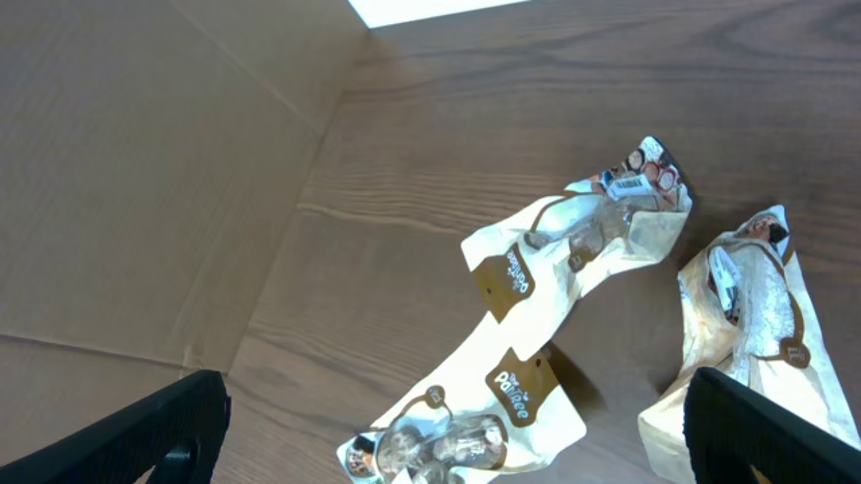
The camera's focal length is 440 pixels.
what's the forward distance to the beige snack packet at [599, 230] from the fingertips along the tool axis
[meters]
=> It's 0.298m.
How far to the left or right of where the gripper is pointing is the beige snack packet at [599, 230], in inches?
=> For the beige snack packet at [599, 230]: 6.0in to the right.
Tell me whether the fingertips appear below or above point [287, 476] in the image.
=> In the image, the fingertips are above point [287, 476].
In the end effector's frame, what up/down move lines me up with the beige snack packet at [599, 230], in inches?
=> In gripper coordinates, the vertical correction needed to align with the beige snack packet at [599, 230] is 3.8in down.
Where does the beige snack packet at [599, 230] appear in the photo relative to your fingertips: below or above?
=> The beige snack packet at [599, 230] appears above the fingertips in the photo.
